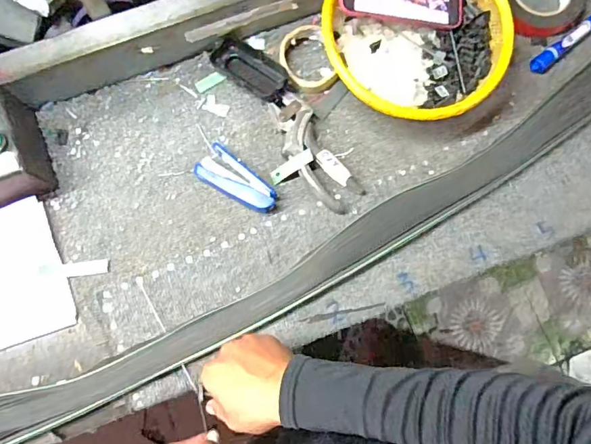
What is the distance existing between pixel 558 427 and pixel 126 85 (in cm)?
61.5

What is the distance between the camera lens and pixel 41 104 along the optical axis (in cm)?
61.3

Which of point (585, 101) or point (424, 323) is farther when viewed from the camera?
point (424, 323)

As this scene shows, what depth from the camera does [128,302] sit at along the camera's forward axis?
0.57m

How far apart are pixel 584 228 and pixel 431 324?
0.93 m

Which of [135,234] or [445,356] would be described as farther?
[445,356]

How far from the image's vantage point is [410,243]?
0.59 meters

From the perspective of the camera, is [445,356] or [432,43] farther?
[445,356]

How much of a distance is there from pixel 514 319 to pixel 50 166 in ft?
4.66

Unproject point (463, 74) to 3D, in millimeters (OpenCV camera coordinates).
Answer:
(216, -190, 581)

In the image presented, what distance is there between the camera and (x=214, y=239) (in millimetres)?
590

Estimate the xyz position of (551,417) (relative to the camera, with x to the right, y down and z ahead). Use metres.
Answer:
(0.185, 0.141, 0.327)

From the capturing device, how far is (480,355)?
1434 mm

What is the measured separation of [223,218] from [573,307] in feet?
4.59

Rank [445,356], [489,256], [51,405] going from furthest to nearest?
[445,356], [489,256], [51,405]

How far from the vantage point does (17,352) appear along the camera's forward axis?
0.56 metres

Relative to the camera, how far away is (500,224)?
0.59 metres

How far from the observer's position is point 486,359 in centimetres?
143.2

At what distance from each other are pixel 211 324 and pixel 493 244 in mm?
375

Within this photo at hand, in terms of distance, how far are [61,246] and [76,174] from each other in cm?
9.7

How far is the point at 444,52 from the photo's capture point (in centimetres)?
58.5

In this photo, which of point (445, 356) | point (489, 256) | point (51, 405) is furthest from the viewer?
point (445, 356)

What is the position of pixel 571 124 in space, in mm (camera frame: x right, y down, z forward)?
(372, -132, 611)
